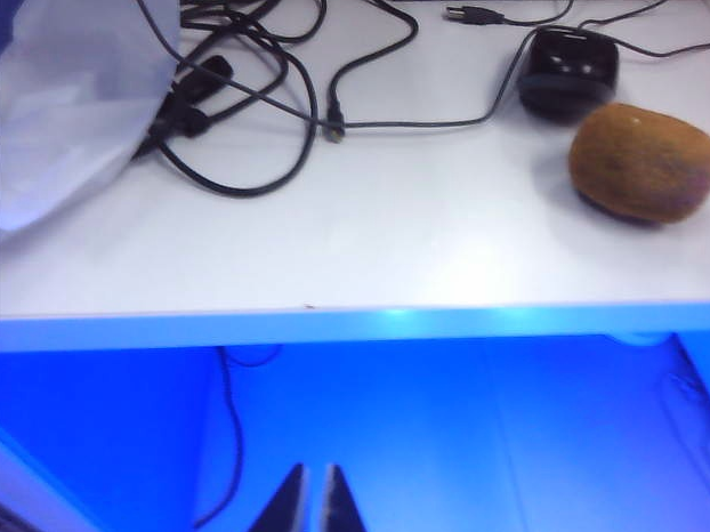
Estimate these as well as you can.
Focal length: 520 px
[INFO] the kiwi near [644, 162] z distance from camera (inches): 9.5
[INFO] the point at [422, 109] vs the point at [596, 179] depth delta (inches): 2.4
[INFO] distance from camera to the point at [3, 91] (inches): 10.6
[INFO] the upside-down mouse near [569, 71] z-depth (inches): 11.1
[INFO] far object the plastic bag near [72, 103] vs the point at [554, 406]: point at [554, 406]
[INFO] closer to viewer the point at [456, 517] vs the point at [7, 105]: point at [7, 105]
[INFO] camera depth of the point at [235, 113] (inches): 11.9
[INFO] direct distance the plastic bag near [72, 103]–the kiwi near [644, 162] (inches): 11.1
